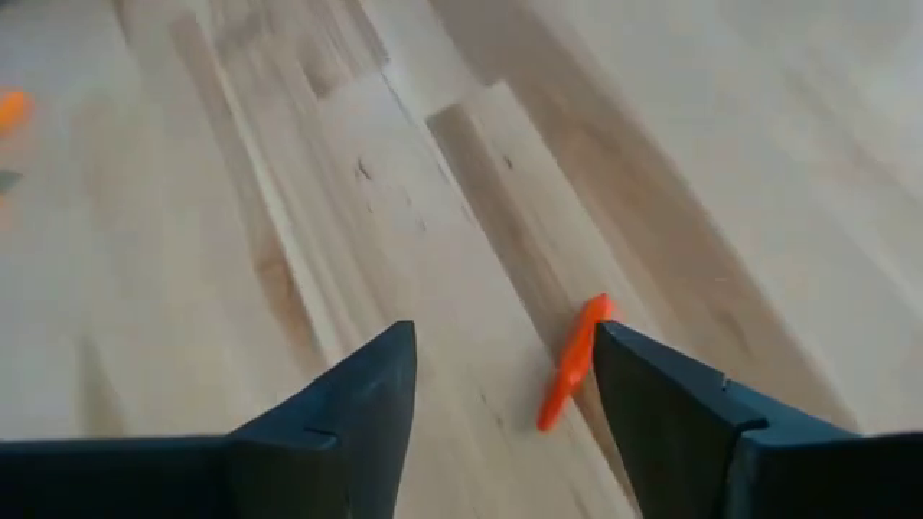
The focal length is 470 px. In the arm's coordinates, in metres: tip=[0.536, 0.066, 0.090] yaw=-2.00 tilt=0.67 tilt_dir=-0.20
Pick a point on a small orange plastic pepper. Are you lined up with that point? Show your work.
Small orange plastic pepper: pixel (597, 310)
Spot straight below the gripper: (534, 366)
Offset right in the image ~ 0.027 m
Offset up in the image ~ 0.022 m
Image right, in the arm's axes = (cos(yaw), sin(yaw)) = (cos(-2.00), sin(-2.00)) = (-0.416, -0.909)
Image up, in the arm's axes = (-sin(yaw), cos(yaw)) = (0.909, -0.416)
Move = offset right * image right + offset up * image up = 0.027 * (-0.416, -0.909) + 0.022 * (0.909, -0.416) = (0.009, -0.034) m
Goal = tip + move = (0.536, 0.066) + (0.009, -0.034) = (0.545, 0.032) m
Distance to move = sqrt(0.009**2 + (-0.034)**2) = 0.035 m
Lined up (within 0.02 m)? 0.035 >= 0.02, so no
